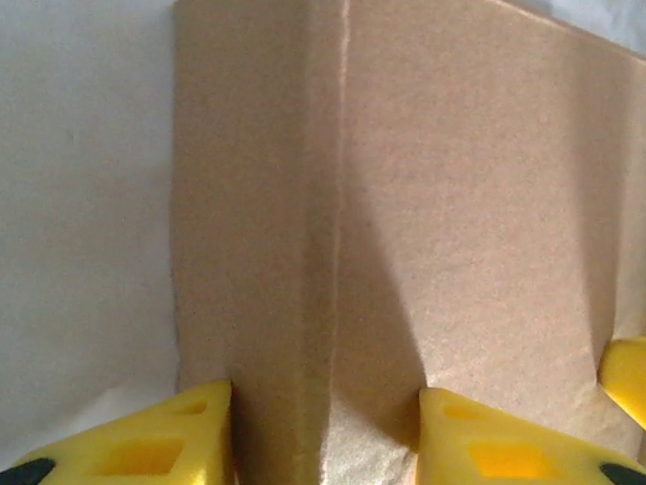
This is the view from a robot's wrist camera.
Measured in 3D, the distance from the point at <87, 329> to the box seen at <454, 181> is 7.5 cm.
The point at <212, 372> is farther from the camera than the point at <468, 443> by 2.5 cm.
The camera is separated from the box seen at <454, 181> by 8.7 cm.
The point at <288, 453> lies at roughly 7.7 cm from the camera.
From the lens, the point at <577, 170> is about 11.2 cm away.
